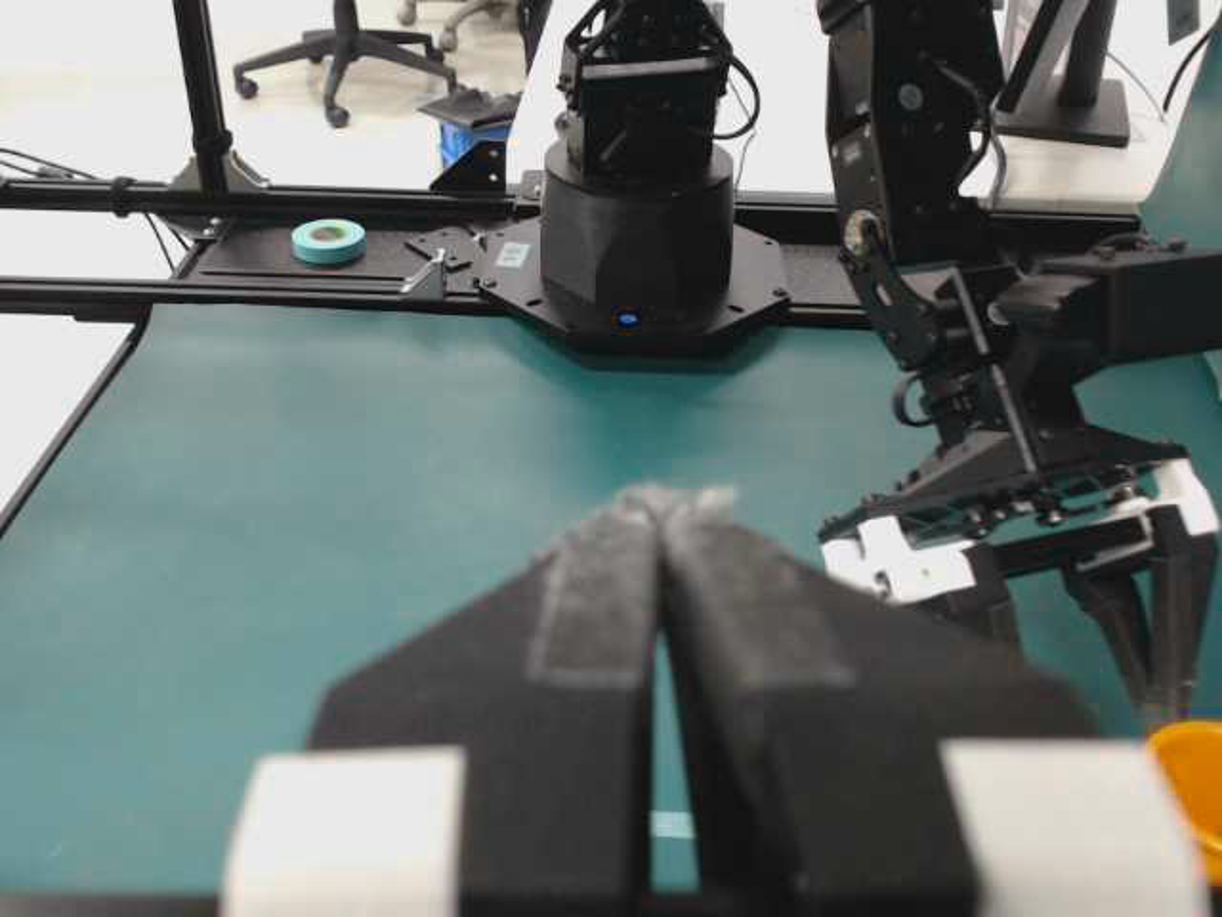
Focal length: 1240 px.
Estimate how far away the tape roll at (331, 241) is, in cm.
83.8
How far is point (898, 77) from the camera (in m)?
0.522
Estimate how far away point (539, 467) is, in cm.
65.2
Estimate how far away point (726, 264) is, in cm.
77.4
